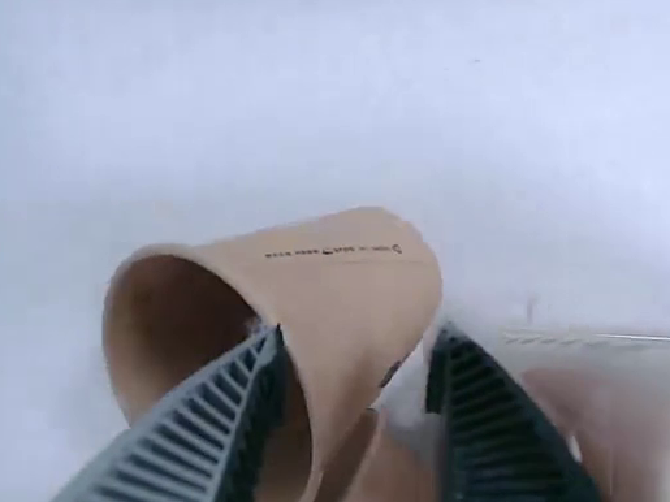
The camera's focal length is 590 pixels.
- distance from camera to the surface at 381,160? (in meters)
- 0.23 meters
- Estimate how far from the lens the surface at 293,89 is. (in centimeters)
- 23 centimeters
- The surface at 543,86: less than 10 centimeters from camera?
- nope
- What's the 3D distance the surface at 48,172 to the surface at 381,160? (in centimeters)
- 13 centimeters
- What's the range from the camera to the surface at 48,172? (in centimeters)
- 23 centimeters
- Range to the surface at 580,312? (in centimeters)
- 22 centimeters
